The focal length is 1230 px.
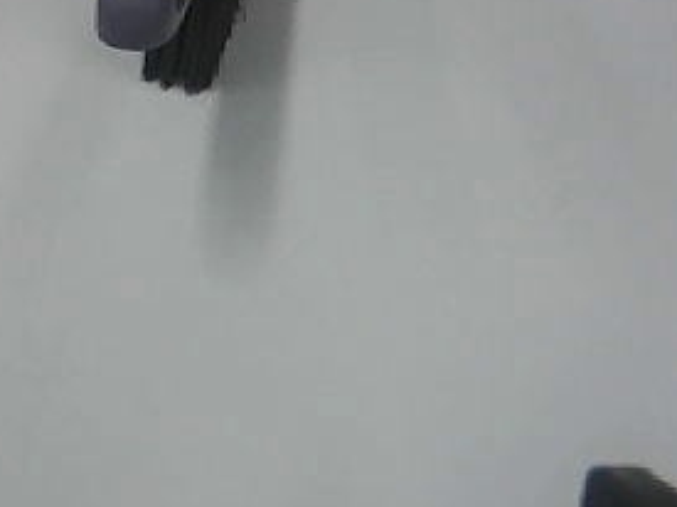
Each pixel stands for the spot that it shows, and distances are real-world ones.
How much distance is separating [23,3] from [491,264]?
0.270m

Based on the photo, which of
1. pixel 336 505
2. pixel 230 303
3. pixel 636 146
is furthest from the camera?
pixel 636 146

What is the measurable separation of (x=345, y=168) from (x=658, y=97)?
0.526 ft

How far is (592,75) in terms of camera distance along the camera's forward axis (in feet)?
1.988

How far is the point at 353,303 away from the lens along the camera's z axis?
485 mm

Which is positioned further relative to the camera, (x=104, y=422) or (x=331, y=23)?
(x=331, y=23)

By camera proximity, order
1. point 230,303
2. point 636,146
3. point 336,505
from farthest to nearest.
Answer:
point 636,146 > point 230,303 > point 336,505

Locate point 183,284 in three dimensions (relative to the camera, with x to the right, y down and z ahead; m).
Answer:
(-0.061, 0.012, 0.481)

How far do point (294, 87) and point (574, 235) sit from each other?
5.74 inches

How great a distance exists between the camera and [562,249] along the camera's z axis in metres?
0.519

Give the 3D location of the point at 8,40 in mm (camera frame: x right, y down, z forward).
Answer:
(-158, -103, 579)

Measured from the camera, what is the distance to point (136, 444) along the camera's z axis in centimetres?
42.6

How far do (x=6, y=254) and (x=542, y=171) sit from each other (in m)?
0.236

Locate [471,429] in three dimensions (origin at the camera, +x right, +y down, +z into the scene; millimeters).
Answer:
(47, 63, 450)

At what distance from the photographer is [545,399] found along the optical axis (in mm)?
463

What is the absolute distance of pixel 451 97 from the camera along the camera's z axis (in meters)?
0.583

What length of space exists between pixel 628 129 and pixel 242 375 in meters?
0.233

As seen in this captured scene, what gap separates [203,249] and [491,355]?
120 millimetres

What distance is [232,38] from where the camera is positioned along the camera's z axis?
59.8 cm

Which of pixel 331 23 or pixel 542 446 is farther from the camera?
pixel 331 23

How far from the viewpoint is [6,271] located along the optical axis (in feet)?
1.554

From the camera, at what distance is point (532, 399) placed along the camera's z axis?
1.516ft

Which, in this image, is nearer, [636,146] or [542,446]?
[542,446]
